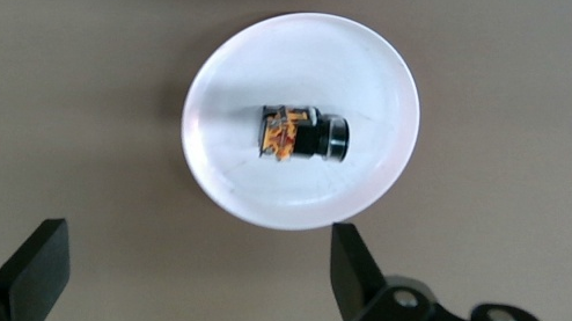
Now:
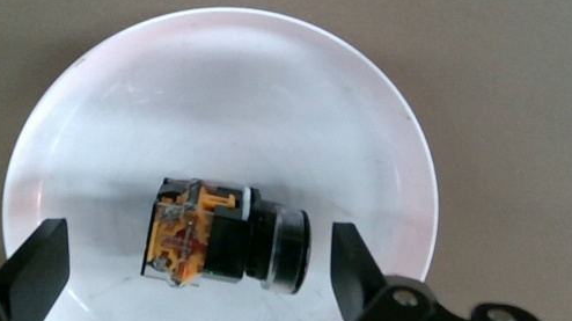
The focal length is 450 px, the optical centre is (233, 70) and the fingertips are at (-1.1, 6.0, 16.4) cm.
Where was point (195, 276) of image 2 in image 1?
[288, 156]
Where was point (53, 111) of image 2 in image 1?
[207, 70]
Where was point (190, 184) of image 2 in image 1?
[279, 108]
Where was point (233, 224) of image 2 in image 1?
[308, 128]
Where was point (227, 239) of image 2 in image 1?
[305, 136]
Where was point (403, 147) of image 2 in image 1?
[400, 81]
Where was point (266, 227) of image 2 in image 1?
[325, 128]
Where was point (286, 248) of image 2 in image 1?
[336, 139]
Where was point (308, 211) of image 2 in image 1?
[347, 119]
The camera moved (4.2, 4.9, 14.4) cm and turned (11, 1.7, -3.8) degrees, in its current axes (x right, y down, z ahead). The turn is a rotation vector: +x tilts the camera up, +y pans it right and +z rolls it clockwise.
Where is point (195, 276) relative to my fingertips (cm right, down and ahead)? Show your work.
Match in image 1: (288, 156)
Lens distortion: small
Corrected for the turn = (288, 156) rotated by (-11, -1.7, 3.8) degrees = (268, 253)
Parallax in x = 268 - 195 = 73 px
Pixels from centre = 268 - 233 = 35 px
Depth = (focal length · move right - pixels from centre · move ahead) / parallax = (450 · 4.2 - 35 · 14.4) / 73 = (1890 - 504) / 73 = 1386 / 73 = 19.0 cm
Right of the camera = (x - centre x) · depth / focal length = (195 - 233) · 19.0 / 450 = -1.6 cm
Down from the camera = (y - centre y) · depth / focal length = (276 - 70) · 19.0 / 450 = 8.7 cm
Offset = (right, down, depth) - fingertips = (-1.6, 8.7, 19.0) - (-1.1, 6.0, 16.4) = (-0.5, 2.7, 2.6) cm
Between the fingers? no
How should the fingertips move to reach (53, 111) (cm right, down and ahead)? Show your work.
Match in image 1: (207, 70)
Lens distortion: small
Corrected for the turn = (207, 70) rotated by (-11, -1.7, 3.8) degrees = (190, 155)
Parallax in x = 190 - 53 = 137 px
Pixels from centre = 190 - 233 = -43 px
Depth = (focal length · move right - pixels from centre · move ahead) / parallax = (450 · 4.2 - (-43) · 14.4) / 137 = (1890 - (-619.2)) / 137 = 2509.2 / 137 = 18.3 cm
Right of the camera = (x - centre x) · depth / focal length = (53 - 233) · 18.3 / 450 = -7.3 cm
Down from the camera = (y - centre y) · depth / focal length = (111 - 70) · 18.3 / 450 = 1.7 cm
Offset = (right, down, depth) - fingertips = (-7.3, 1.7, 18.3) - (-1.1, 6.0, 16.4) = (-6.2, -4.3, 1.9) cm
Between the fingers? no
